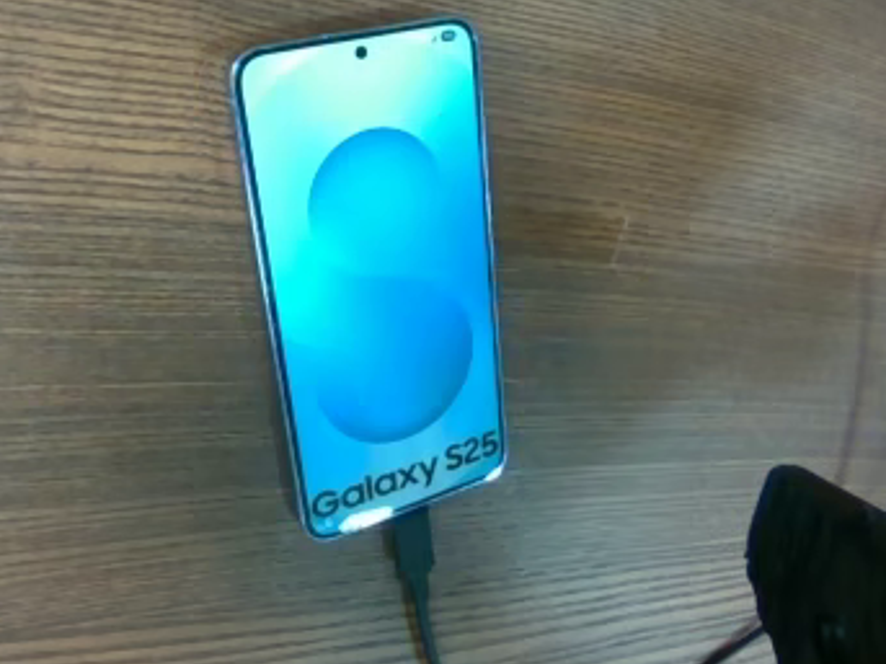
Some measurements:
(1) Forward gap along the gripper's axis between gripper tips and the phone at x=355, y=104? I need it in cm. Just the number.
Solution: 14.0
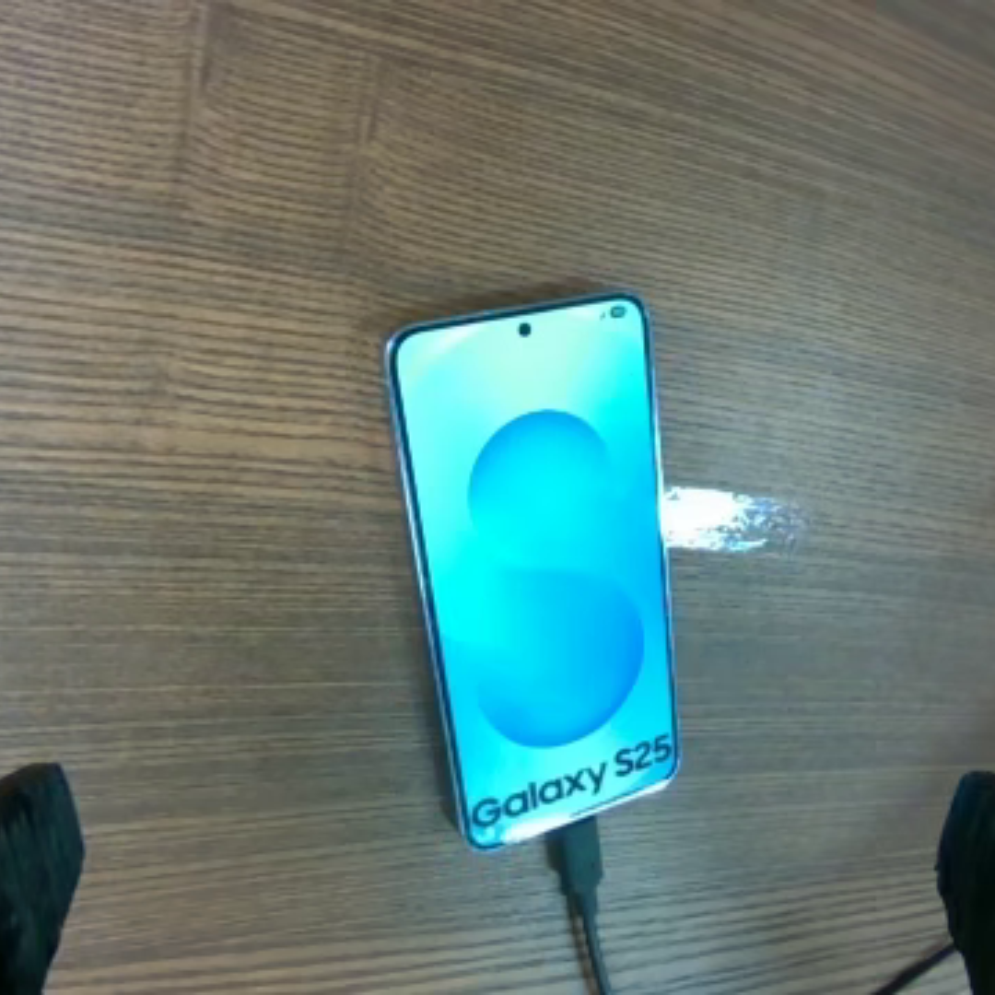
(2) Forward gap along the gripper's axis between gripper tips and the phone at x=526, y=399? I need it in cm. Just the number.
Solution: 14.0
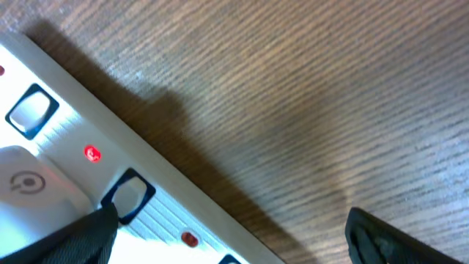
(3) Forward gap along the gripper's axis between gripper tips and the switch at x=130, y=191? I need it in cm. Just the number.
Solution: 0.6
